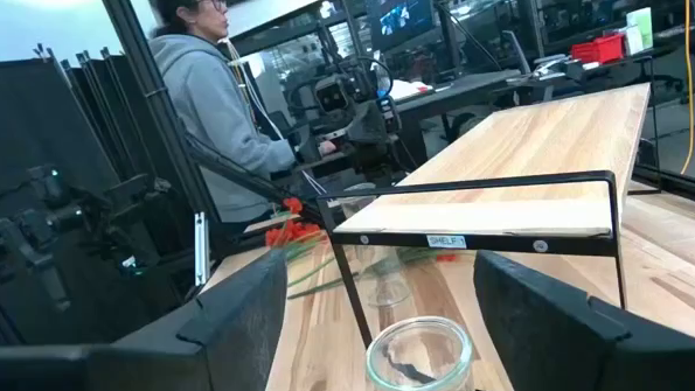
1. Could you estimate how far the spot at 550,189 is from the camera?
0.8 ft
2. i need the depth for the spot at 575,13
11.2 ft
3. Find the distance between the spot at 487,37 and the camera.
11.7 ft
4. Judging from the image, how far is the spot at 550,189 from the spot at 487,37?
12.5 ft
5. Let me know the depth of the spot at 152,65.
2.3 ft
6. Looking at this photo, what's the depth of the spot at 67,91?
7.7 ft
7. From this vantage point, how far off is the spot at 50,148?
7.2 ft
